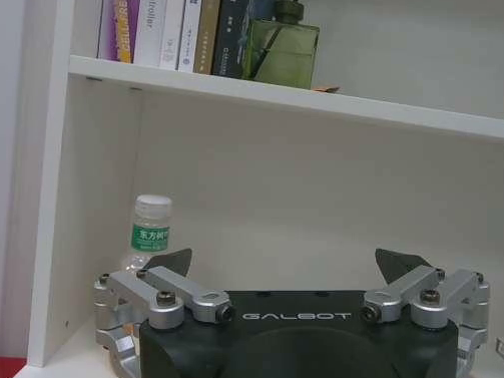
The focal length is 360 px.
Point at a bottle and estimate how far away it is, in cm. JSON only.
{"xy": [149, 233], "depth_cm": 37.9}
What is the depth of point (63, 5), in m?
0.342
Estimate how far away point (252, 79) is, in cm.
45.1
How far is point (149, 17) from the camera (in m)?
0.392
